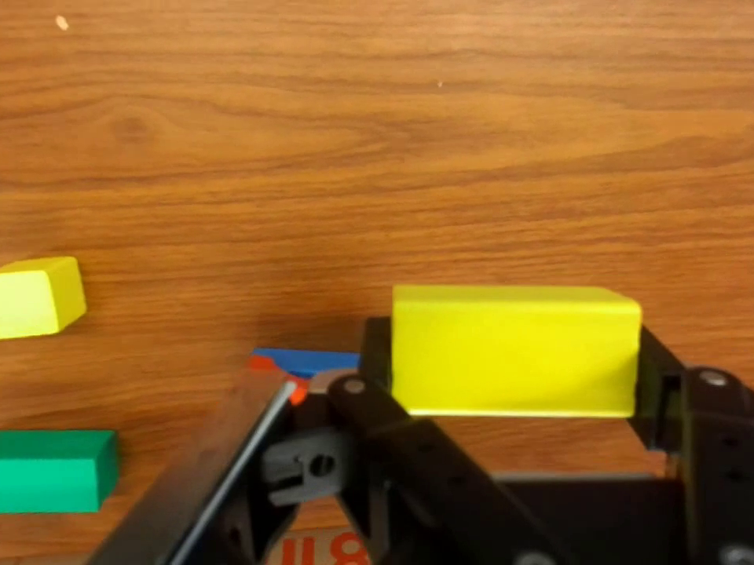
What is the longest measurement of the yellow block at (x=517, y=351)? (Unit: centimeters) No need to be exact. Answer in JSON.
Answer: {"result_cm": 6}
